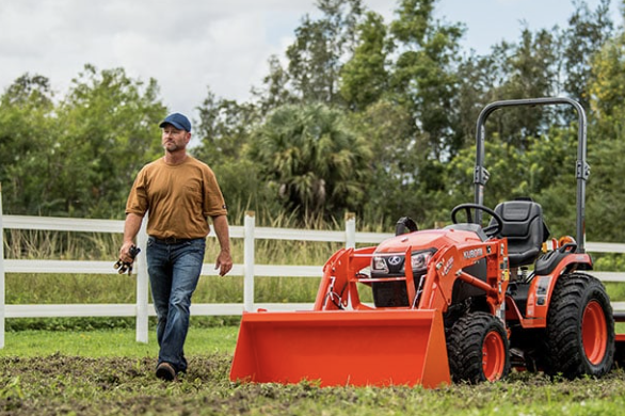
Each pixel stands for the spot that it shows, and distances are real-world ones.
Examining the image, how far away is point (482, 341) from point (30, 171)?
26.1 m

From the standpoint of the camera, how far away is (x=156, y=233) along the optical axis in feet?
28.5

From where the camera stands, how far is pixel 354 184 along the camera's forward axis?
33601 millimetres

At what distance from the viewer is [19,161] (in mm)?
31804

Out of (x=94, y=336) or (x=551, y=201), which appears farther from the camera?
(x=551, y=201)

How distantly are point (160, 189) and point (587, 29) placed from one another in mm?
46440

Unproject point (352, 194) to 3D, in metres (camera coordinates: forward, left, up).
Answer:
(33.39, -1.15, 0.38)

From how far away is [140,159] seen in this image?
41.7 m

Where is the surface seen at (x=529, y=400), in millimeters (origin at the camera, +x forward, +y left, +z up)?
(7081, -1331, -1181)

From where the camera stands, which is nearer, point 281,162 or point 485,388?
point 485,388

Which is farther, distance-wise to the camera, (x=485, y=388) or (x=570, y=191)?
(x=570, y=191)

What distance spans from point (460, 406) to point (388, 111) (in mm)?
38499

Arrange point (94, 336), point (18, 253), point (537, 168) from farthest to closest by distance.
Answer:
1. point (537, 168)
2. point (18, 253)
3. point (94, 336)

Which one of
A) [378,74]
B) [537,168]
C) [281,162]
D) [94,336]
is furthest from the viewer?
[378,74]

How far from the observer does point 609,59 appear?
141 feet

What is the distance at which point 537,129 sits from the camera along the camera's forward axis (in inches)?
1938

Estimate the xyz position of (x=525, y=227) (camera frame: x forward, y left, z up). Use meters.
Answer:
(9.69, -1.79, -0.17)

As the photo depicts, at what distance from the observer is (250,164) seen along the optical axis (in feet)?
110

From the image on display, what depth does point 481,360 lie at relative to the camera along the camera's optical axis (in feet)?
26.2

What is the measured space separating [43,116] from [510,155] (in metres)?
16.7

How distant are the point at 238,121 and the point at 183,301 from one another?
45.6m

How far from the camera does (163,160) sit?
29.4 feet

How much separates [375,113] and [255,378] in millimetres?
36738
